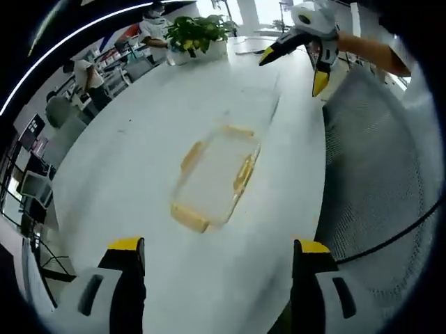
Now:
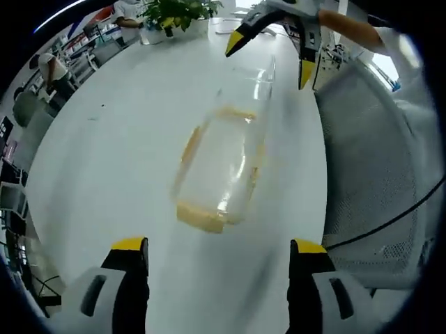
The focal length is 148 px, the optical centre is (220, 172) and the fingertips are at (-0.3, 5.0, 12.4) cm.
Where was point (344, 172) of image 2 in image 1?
[348, 184]
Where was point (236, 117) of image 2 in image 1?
[238, 134]
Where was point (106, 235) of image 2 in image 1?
[116, 228]
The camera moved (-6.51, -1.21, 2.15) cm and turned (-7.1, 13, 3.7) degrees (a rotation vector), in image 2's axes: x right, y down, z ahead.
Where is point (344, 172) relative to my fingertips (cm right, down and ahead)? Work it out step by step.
Match in image 1: (348, 184)
Lens distortion: too large to triangulate
Depth by eye ≈ 20.0 cm
Right of the camera ≈ 22.7 cm
Down from the camera ≈ 0.1 cm
Offset = (right, down, depth) - fingertips = (22.7, 0.1, 20.0) - (-0.3, 5.0, 12.4) = (23.0, -4.9, 7.6) cm
Between the fingers? no
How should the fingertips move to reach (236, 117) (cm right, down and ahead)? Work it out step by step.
Match in image 1: (238, 134)
Lens distortion: small
With the camera's turn undone = (238, 134) rotated by (7.1, -13, -3.7) degrees = (201, 114)
Disparity in x = 201 - 236 = -35 px
Pixels from centre = 201 - 220 = -19 px
Depth = (focal length × move right - pixels from centre × move ahead) / disparity = (148 × (-6.51) - (-19) × 2.15) / (-35) = (-963.48 - (-40.85)) / (-35) = -922.63 / (-35) = 26.4 cm
Right of the camera ≈ 2.9 cm
Down from the camera ≈ -10.4 cm
Offset = (right, down, depth) - fingertips = (2.9, -10.4, 26.4) - (-0.3, 5.0, 12.4) = (3.2, -15.4, 14.0) cm
Between the fingers? no
